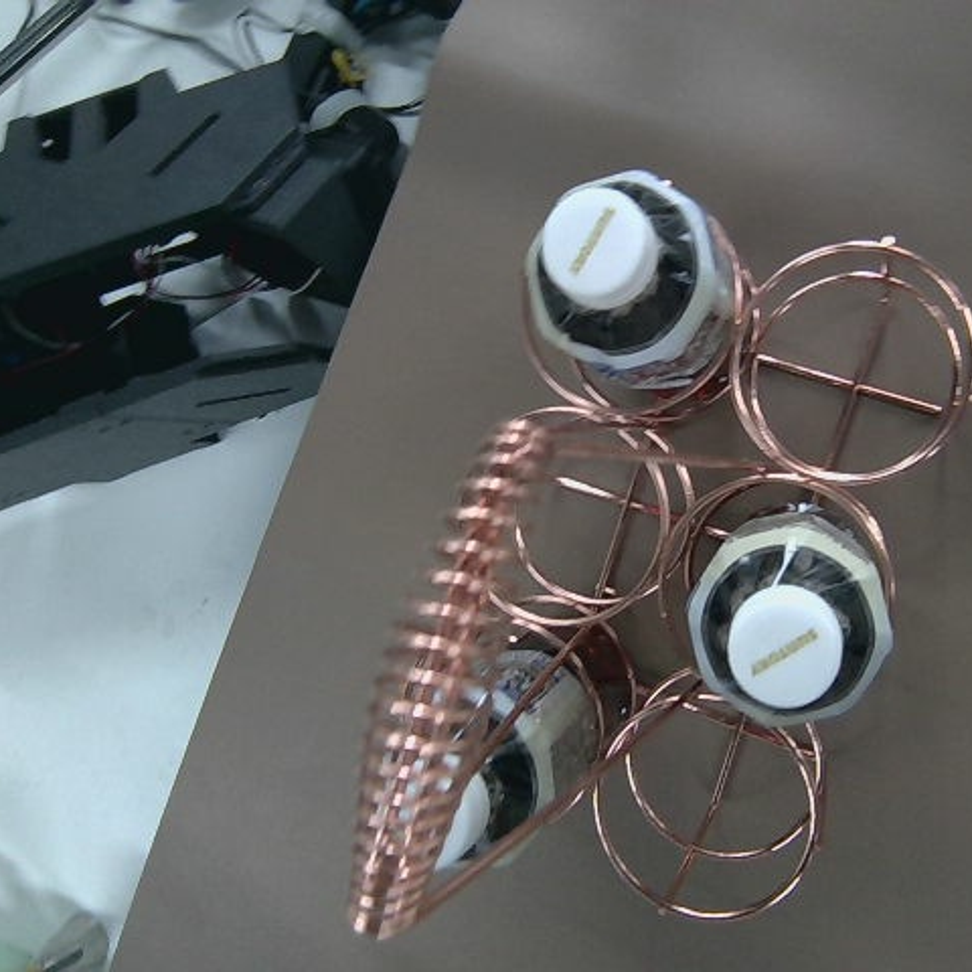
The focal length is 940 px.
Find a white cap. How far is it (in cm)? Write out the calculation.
Position in the image: (598, 237)
Edges: (556, 205), (643, 292)
Apparent size = sqrt((643 - 556)^2 + (292 - 205)^2) = 123 px
True size: about 4.3 cm
Depth = focal length * true size / apparent size = 940 * 4.3 / 123 = 32.9 cm
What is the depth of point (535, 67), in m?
0.49
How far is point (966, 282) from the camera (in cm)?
43.8
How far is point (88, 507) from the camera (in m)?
0.70
